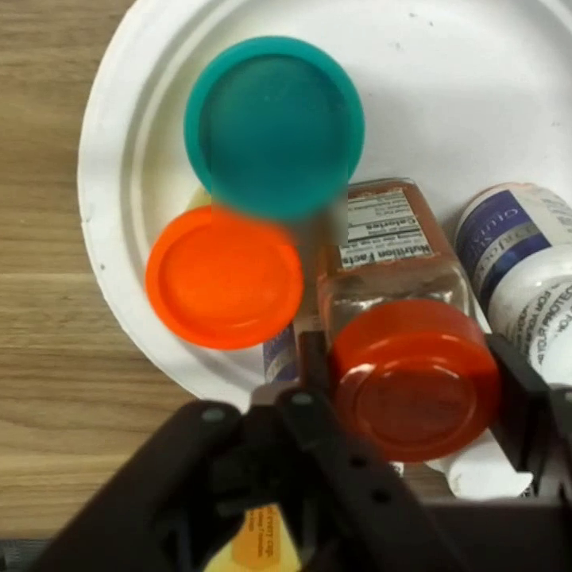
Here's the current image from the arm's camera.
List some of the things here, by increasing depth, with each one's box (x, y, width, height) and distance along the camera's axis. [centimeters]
- container with orange lid: [317, 180, 183, 282], 14.3 cm
- container with teal lid: [184, 37, 181, 184], 16.5 cm
- container with orange lid: [145, 205, 158, 145], 18.8 cm

